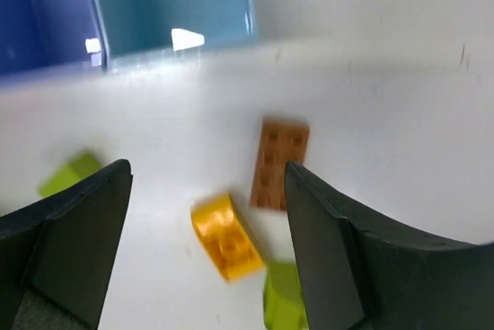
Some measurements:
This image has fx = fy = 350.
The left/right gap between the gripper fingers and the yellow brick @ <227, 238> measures 1 cm right.
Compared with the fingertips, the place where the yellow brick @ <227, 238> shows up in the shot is lower.
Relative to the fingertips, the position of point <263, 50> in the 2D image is higher.
